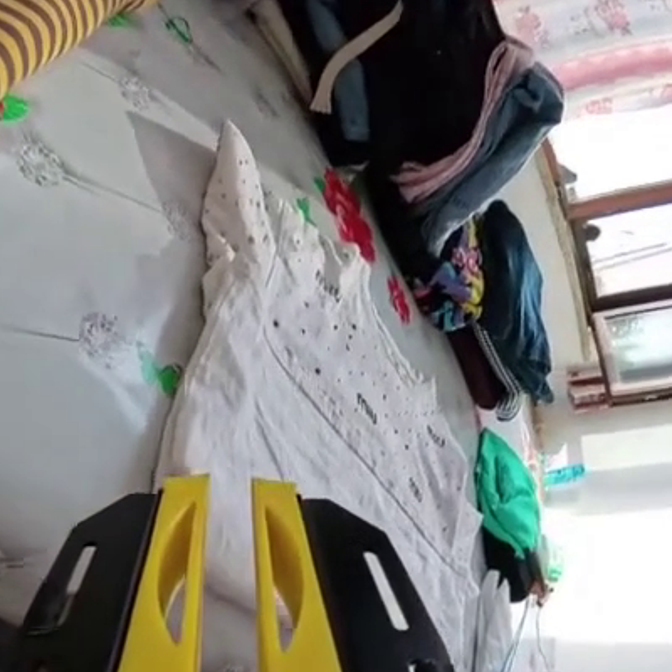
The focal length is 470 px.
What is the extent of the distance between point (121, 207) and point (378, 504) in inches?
16.95

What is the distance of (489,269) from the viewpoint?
3.445ft

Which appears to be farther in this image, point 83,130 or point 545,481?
point 545,481

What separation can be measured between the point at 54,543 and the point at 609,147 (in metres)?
2.86

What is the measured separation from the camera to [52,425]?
232 millimetres

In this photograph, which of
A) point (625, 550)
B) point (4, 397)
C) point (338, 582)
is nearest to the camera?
point (338, 582)

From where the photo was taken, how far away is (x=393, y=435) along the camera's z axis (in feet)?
2.22

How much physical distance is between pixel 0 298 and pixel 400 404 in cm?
59.7

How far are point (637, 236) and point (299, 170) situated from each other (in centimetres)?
265.9

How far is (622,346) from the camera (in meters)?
2.80

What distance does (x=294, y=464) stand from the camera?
421mm

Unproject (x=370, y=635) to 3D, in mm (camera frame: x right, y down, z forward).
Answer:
(8, 51, 71)

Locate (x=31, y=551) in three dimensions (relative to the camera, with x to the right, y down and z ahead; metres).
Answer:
(-0.167, 0.110, 0.202)

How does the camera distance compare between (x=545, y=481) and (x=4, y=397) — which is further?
(x=545, y=481)

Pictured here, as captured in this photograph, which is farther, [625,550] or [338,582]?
[625,550]

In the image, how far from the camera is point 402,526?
2.019 feet

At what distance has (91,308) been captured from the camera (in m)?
0.29

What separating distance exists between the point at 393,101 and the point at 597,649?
2.49 m

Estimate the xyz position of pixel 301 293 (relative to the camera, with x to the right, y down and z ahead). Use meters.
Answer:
(-0.038, -0.050, 0.552)

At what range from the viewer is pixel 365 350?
669 millimetres

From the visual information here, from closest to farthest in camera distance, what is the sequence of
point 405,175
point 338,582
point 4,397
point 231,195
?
point 338,582 → point 4,397 → point 231,195 → point 405,175

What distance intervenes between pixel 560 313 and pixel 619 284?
1.738 ft

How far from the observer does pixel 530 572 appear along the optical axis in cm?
105.8
